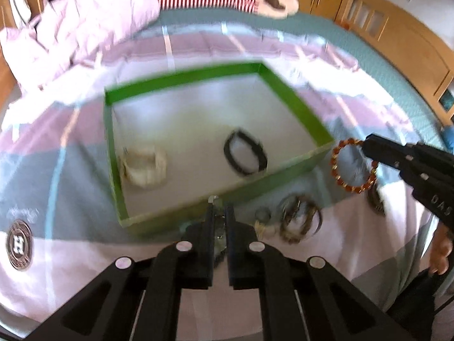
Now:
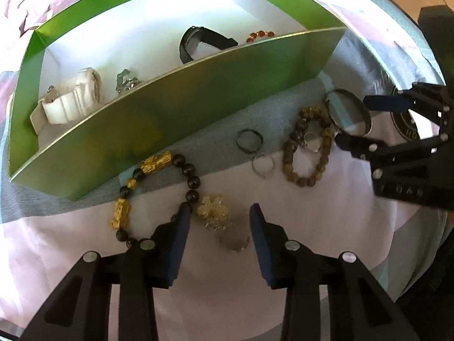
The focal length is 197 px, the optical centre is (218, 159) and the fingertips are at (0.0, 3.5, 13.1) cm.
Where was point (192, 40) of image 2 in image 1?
[233, 140]
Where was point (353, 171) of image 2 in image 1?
[326, 239]
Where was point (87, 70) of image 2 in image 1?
[162, 151]
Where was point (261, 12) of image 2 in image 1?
[282, 115]
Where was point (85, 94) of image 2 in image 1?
[161, 170]
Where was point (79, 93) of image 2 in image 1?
[158, 169]
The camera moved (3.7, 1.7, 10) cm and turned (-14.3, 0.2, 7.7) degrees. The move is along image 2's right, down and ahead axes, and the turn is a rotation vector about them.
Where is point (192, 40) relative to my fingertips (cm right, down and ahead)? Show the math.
In image 1: (233, 140)
Lens distortion: too large to triangulate
Depth by eye ≈ 16.4 cm
Right of the camera ≈ -2.5 cm
Down from the camera ≈ -11.5 cm
Offset = (right, down, depth) − fingertips = (-2.5, -11.5, 16.4) − (0.0, 3.5, 13.1) = (-2.5, -15.0, 3.3) cm
Is that point where the fingertips would close? no
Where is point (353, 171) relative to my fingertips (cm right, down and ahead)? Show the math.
In image 1: (326, 239)
Lens distortion: too large to triangulate
Depth by eye ≈ 15.0 cm
Right of the camera ≈ 12.5 cm
Down from the camera ≈ 1.1 cm
Offset = (right, down, depth) − fingertips = (12.5, 1.1, 15.0) − (0.0, 3.5, 13.1) = (12.5, -2.4, 1.9) cm
Is that point where the fingertips would close? no
